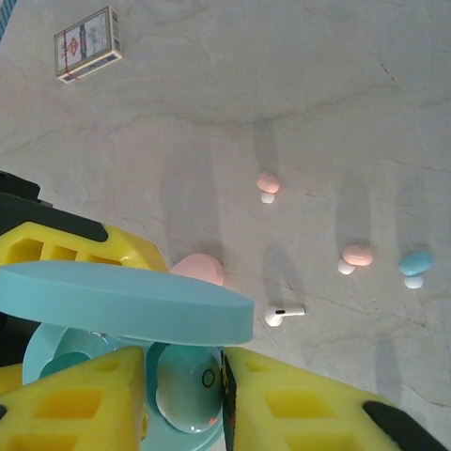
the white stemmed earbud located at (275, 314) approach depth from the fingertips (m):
0.174
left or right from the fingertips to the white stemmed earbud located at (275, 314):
right
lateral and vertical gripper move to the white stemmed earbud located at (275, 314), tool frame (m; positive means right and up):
[0.080, -0.127]
